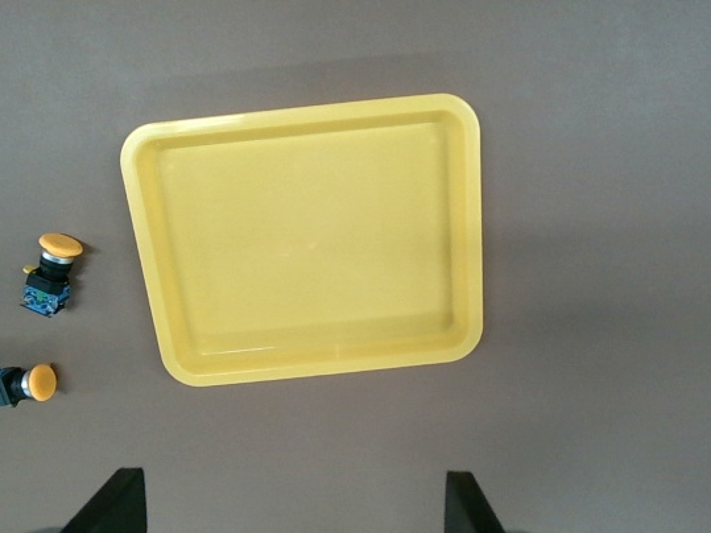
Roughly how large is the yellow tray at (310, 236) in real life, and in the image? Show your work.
Physical size: about 33.2 cm
Edge pixels: (140, 258), (480, 223)
Size in the image = sqrt((480 - 140)^2 + (258 - 223)^2) = 342 px
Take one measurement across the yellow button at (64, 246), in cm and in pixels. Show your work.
Physical size: about 3.9 cm
Edge pixels: (40, 238), (80, 252)
Size in the image = sqrt((80 - 40)^2 + (252 - 238)^2) = 42 px
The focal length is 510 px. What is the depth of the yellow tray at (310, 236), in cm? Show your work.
Distance = focal length * physical size / size in the image = 510 * 33.2 / 342 = 49.5 cm
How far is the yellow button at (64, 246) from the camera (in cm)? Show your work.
Distance = focal length * physical size / size in the image = 510 * 3.9 / 42 = 47.4 cm
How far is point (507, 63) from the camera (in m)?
0.48
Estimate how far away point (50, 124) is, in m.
0.48
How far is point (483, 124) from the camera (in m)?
0.49
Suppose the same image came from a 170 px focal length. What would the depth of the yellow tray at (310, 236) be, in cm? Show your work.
Distance = focal length * physical size / size in the image = 170 * 33.2 / 342 = 16.5 cm
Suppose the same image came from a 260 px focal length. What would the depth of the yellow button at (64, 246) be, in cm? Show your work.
Distance = focal length * physical size / size in the image = 260 * 3.9 / 42 = 24.1 cm
